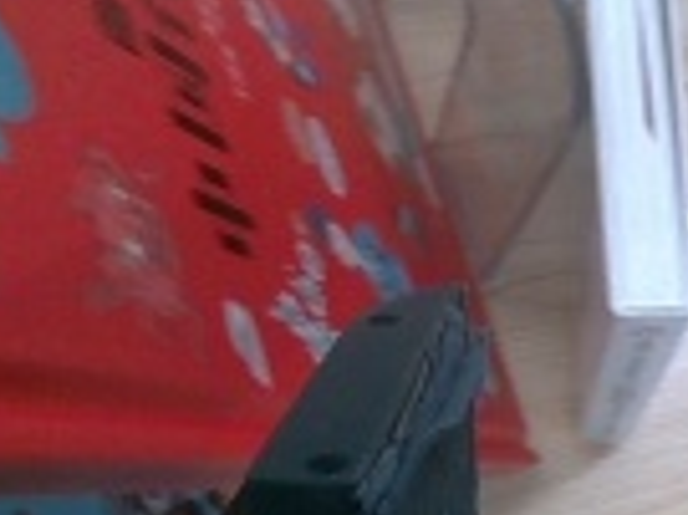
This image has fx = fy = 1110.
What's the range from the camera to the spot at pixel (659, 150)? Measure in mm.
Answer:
202 millimeters
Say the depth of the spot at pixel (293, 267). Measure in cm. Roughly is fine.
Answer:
22 centimeters
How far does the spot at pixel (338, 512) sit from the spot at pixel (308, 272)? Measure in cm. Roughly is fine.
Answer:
15 centimeters
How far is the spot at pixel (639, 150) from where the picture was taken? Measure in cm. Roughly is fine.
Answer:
20 centimeters
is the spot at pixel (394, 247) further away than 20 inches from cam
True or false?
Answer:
false
